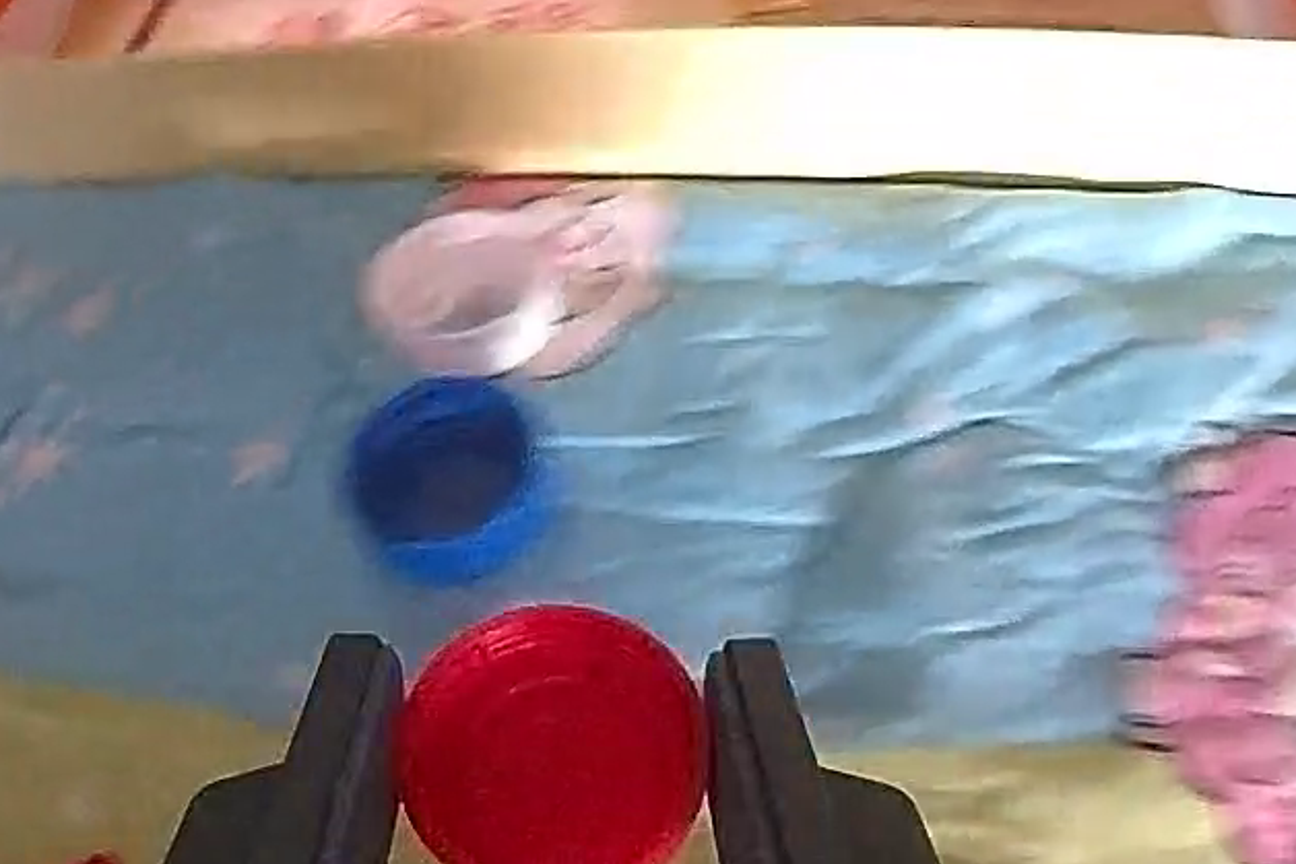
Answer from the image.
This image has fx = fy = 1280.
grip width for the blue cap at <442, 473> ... 1.2 inches.
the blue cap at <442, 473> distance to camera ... 7.6 inches.
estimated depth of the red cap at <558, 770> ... 4.7 inches.
